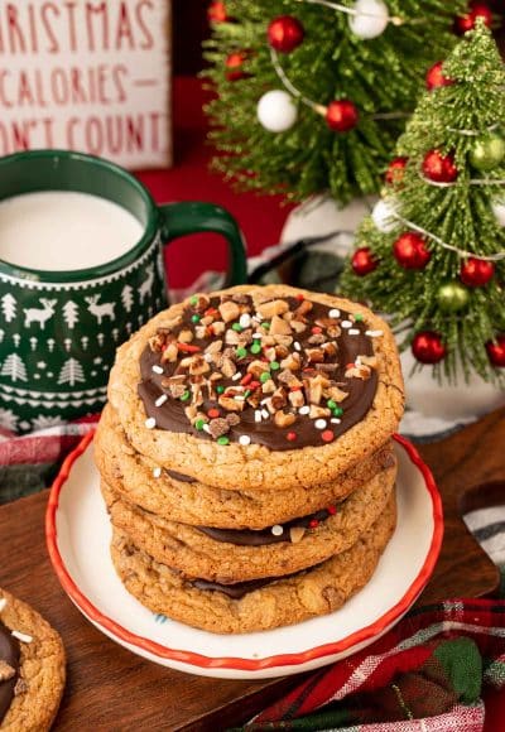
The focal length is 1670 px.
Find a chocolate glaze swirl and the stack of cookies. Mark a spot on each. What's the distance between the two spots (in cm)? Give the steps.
Chocolate glaze swirl: at (246, 417), depth ≈ 61.8 cm
Stack of cookies: at (251, 457), depth ≈ 60.6 cm
Difference across the image ≈ 1.4 cm
Depth difference = 61.8 - 60.6 = 1.2 cm
Total distance = √(difference across the image² + depth difference²) = √(1.4² + 1.2²) = 1.8 cm
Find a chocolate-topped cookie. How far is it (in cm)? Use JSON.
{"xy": [260, 386], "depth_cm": 62.9}
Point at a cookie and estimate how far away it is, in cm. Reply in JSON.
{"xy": [206, 497], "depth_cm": 61.0}
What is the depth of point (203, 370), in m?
0.635
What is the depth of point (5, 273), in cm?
68.8
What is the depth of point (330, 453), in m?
0.608
